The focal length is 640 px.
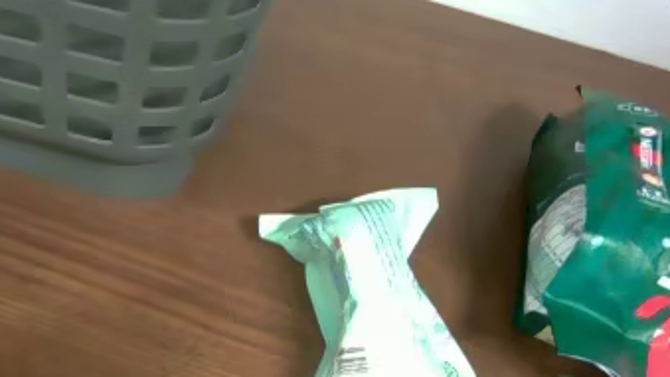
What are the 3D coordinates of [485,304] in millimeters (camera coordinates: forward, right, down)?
(341, 73, 58)

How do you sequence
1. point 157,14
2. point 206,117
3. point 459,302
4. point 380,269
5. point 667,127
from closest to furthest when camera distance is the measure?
point 157,14 → point 380,269 → point 206,117 → point 459,302 → point 667,127

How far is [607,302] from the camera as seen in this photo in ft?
0.98

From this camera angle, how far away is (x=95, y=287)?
0.891 ft

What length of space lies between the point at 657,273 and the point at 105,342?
233 mm

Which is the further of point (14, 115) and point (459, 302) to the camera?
point (459, 302)

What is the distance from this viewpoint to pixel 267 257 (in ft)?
1.04

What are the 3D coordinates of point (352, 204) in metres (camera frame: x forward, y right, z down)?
(0.293, 0.007, 0.007)

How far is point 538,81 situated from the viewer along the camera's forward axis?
548mm

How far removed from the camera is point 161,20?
0.23m

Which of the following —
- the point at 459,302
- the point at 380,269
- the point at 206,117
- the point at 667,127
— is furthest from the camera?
the point at 667,127

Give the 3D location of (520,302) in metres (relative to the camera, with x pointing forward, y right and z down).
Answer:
(0.337, 0.089, 0.056)

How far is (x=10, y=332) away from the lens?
242 mm

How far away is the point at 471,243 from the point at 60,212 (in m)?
0.22

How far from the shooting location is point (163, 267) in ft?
0.96

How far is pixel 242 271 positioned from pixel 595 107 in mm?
224

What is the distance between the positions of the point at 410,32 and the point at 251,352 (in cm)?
35.3

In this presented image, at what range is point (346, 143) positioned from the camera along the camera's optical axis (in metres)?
0.41

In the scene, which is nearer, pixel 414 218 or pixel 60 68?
pixel 60 68

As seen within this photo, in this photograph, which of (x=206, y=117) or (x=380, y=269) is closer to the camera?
(x=380, y=269)

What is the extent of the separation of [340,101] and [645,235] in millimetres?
205

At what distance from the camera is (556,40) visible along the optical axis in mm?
621
